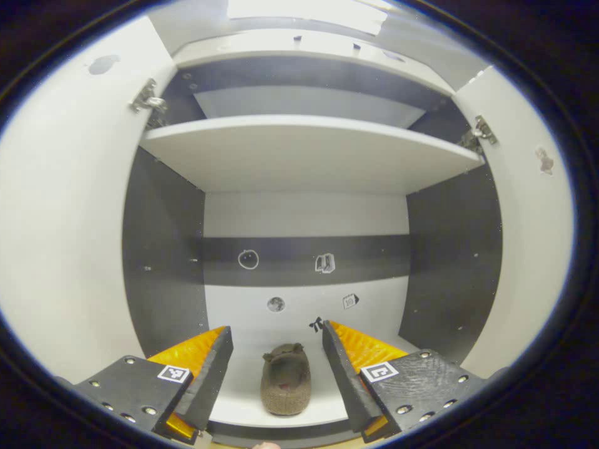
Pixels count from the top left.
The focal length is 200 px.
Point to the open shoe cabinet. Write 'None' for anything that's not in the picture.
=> [164, 268]
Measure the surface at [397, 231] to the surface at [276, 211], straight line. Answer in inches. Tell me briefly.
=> approx 11.8 in
